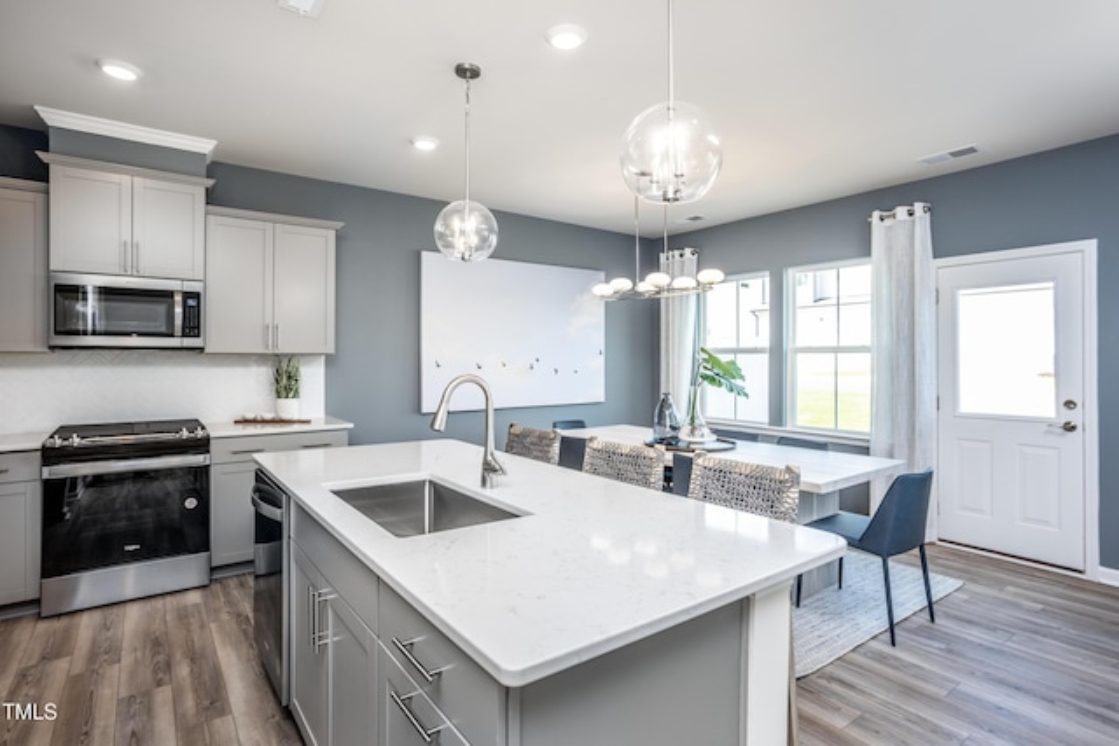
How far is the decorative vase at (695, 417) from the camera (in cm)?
388.7
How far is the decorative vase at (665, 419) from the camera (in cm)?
404.3
